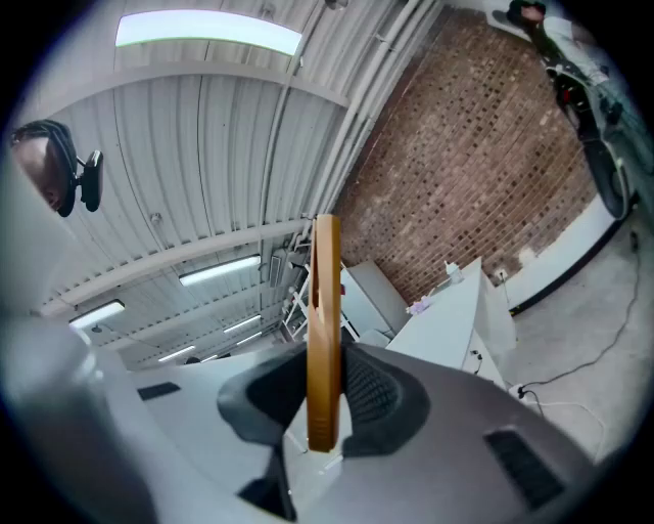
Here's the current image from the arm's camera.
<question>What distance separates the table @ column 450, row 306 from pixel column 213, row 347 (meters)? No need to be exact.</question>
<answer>The distance is about 6.86 m.</answer>
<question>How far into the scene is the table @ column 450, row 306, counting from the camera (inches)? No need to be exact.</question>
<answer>About 31 in.</answer>
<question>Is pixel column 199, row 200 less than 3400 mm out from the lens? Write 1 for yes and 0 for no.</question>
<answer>1</answer>
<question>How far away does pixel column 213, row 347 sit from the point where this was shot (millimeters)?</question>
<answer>The depth is 4553 mm.</answer>
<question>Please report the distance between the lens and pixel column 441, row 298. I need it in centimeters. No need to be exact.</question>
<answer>102 cm from the camera.</answer>
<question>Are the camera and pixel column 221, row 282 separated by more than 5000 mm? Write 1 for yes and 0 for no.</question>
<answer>0</answer>
